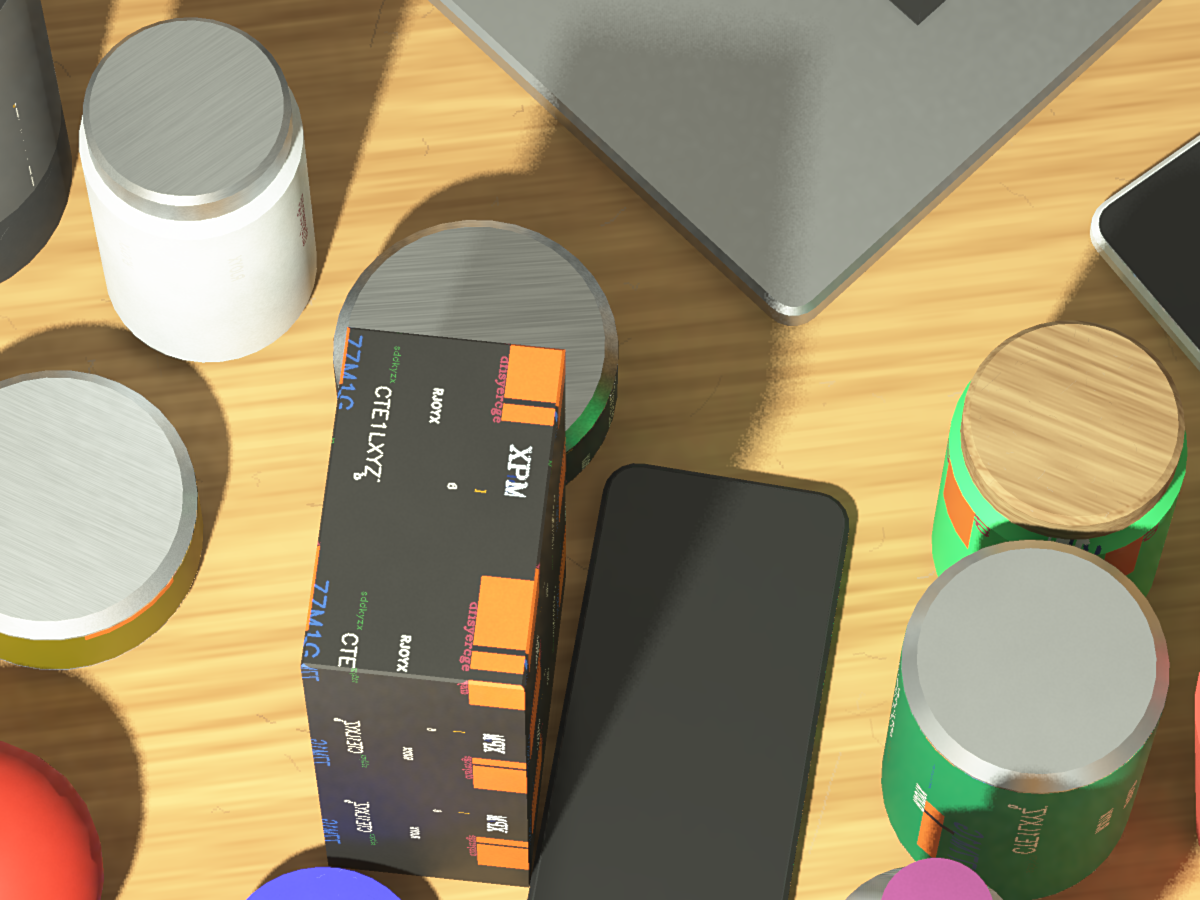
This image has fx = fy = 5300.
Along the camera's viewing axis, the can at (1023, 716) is 4.8 ft out.
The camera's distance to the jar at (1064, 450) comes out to 4.9 ft.
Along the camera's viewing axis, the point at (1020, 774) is 4.7 ft out.
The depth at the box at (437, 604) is 4.6 ft.
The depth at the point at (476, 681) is 4.5 ft.
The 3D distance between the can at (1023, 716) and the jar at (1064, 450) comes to 0.3 ft.
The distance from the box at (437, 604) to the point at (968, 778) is 0.5 ft.
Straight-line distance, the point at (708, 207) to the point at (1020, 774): 0.8 ft.
